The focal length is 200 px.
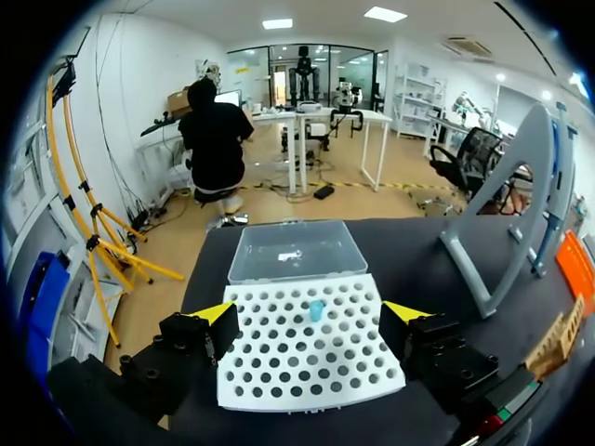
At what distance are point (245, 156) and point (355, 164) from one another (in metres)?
1.553

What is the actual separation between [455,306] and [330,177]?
6.570 ft

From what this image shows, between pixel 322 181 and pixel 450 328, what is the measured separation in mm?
2018

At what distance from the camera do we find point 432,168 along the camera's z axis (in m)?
2.435

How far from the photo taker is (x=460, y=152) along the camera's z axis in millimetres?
1044

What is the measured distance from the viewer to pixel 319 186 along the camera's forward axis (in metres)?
1.921

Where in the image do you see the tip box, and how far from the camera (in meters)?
[278, 372], 0.107 meters

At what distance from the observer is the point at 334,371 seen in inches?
4.29

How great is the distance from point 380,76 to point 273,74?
286.4cm

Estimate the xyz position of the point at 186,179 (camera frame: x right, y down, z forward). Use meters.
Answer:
(-1.356, -0.593, 1.858)

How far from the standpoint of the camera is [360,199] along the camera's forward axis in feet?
5.748

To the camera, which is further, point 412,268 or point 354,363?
point 412,268

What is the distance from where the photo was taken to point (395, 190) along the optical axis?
188.0 cm

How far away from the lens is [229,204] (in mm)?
1522

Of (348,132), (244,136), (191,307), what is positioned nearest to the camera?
(191,307)

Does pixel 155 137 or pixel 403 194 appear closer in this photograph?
pixel 155 137

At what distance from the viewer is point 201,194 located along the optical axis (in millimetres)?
1158

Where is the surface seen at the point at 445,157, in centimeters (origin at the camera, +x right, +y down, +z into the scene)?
(239.2, -130.5, 263.1)
